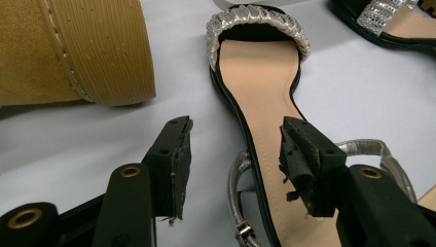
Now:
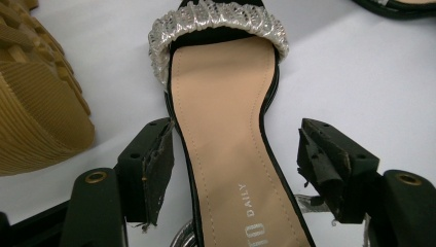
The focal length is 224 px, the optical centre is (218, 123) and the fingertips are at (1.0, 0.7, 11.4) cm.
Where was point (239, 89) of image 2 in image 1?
[271, 75]
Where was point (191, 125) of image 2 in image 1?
[239, 93]
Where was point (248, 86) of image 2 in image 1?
[278, 74]
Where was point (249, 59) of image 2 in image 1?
[279, 56]
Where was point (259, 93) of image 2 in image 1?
[287, 80]
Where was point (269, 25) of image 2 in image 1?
[299, 29]
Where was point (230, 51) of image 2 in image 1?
[264, 49]
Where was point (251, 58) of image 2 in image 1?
[280, 55]
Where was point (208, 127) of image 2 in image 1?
[251, 95]
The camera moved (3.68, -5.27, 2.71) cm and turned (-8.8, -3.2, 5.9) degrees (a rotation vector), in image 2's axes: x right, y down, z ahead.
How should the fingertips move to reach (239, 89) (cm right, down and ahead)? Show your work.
Match in image 1: (271, 75)
Lens distortion: small
With the camera's turn undone = (271, 75) rotated by (8.8, 3.2, -5.9) degrees = (280, 30)
Parallax in y = 30 − 89 = -59 px
Pixels from centre = 30 − 123 = -93 px
Depth = (focal length × move down − pixels from centre × move ahead) ÷ parallax = (224 × (-5.27) − (-93) × 2.71) ÷ (-59) = (-1180.48 − (-252.03)) ÷ (-59) = -928.45 ÷ (-59) = 15.7 cm
Right of the camera = (x − centre x) × depth ÷ focal length = (239 − 218) × 15.7 ÷ 224 = 1.5 cm
Down from the camera = (y − centre y) × depth ÷ focal length = (89 − 123) × 15.7 ÷ 224 = -2.4 cm
From the fingertips = (right, down, depth) − fingertips = (1.5, -2.4, 15.7) − (1.0, 0.7, 11.4) = (0.5, -3.1, 4.3) cm
Would closing now pinch that exact spot? no
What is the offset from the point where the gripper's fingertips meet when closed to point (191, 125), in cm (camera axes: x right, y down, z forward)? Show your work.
Match in image 1: (239, 93)
Lens distortion: small
With the camera's turn undone = (239, 93) rotated by (8.8, 3.2, -5.9) degrees = (247, 54)
Parallax in y = 54 − 125 = -71 px
Pixels from centre = 54 − 123 = -69 px
Depth = (focal length × move down − pixels from centre × move ahead) ÷ parallax = (224 × (-5.27) − (-69) × 2.71) ÷ (-71) = (-1180.48 − (-186.99)) ÷ (-71) = -993.49 ÷ (-71) = 14.0 cm
Right of the camera = (x − centre x) × depth ÷ focal length = (191 − 218) × 14.0 ÷ 224 = -1.7 cm
Down from the camera = (y − centre y) × depth ÷ focal length = (125 − 123) × 14.0 ÷ 224 = 0.1 cm
From the fingertips = (right, down, depth) − fingertips = (-1.7, 0.1, 14.0) − (1.0, 0.7, 11.4) = (-2.7, -0.6, 2.6) cm
Would closing now pinch that exact spot? no
